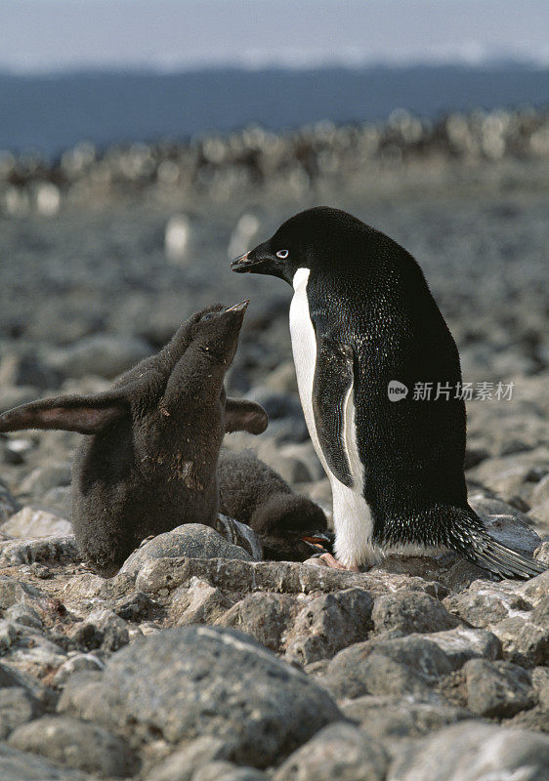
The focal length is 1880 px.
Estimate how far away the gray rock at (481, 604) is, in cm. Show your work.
Endpoints: (442, 602), (531, 608)
Real size ≈ 26.9 cm
Size in the image = sqrt((531 - 442)^2 + (608 - 602)^2) = 89 px
Depth = focal length * real size / size in the image = 1880 * 26.9 / 89 = 568.2 cm
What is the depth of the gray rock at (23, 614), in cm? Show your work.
Endpoints: (5, 611), (42, 623)
Real size ≈ 11.0 cm
Size in the image = sqrt((42 - 5)^2 + (623 - 611)^2) = 39 px
Depth = focal length * real size / size in the image = 1880 * 11.0 / 39 = 530.3 cm
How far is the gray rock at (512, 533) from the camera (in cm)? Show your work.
Endpoints: (485, 516), (535, 549)
Real size ≈ 23.6 cm
Size in the image = sqrt((535 - 485)^2 + (549 - 516)^2) = 60 px
Depth = focal length * real size / size in the image = 1880 * 23.6 / 60 = 739.5 cm
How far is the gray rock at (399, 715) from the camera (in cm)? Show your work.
Endpoints: (345, 716), (472, 716)
Real size ≈ 27.4 cm
Size in the image = 472 - 345 = 127 px
Depth = focal length * real size / size in the image = 1880 * 27.4 / 127 = 405.6 cm
